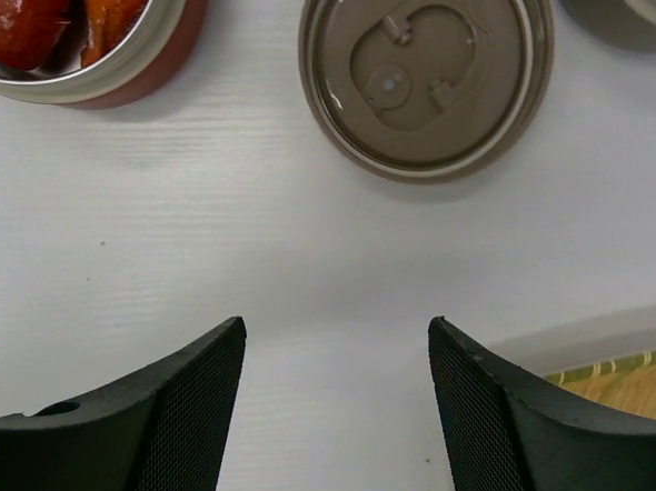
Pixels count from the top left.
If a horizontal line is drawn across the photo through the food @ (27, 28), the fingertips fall below it.
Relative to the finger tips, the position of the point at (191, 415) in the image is lower.
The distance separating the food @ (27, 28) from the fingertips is 0.169 m.
